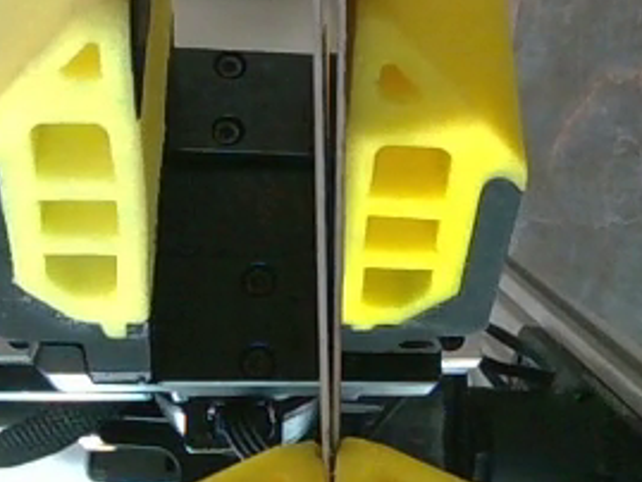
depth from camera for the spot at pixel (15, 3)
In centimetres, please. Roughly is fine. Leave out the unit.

12

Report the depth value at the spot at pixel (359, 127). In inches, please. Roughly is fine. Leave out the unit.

4

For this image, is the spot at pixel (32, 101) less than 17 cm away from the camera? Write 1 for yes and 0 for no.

1

